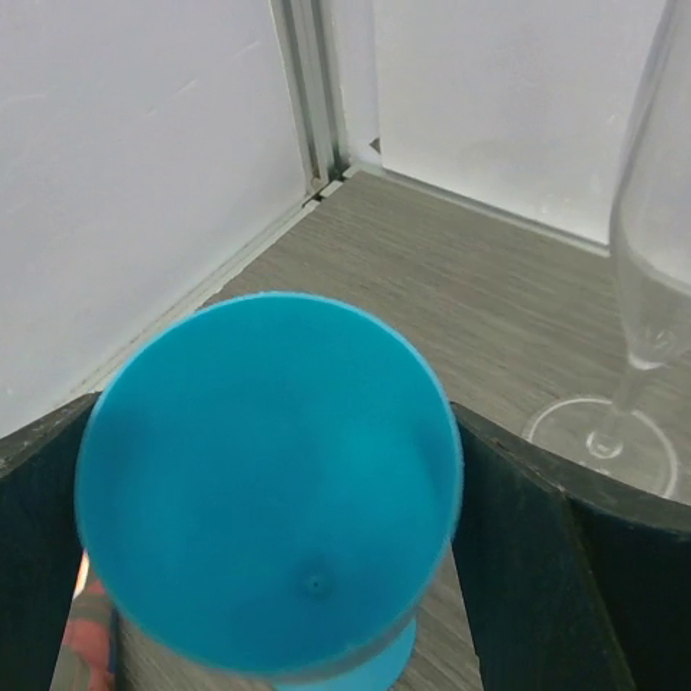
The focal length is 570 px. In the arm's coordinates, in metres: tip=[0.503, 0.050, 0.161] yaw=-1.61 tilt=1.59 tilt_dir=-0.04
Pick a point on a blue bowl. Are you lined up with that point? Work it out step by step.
Blue bowl: pixel (269, 471)
Where the gripper would land, going straight down: (269, 412)
Error right in the picture ≈ 0.000 m
Error up in the picture ≈ -0.014 m
Picture right, in the arm's axes = (cos(yaw), sin(yaw)) = (cos(-1.61), sin(-1.61)) = (-0.039, -0.999)
Picture up, in the arm's axes = (-sin(yaw), cos(yaw)) = (0.999, -0.039)
Move = error right × picture right + error up × picture up = 0.000 × (-0.039, -0.999) + (-0.014) × (0.999, -0.039) = (-0.014, 0.001) m
Target = tip + move = (0.503, 0.050) + (-0.014, 0.001) = (0.489, 0.051) m
Distance to move = √((-0.014)² + 0.001²) = 0.014 m
Lined up (within 0.02 m)? 0.014 < 0.02, so yes
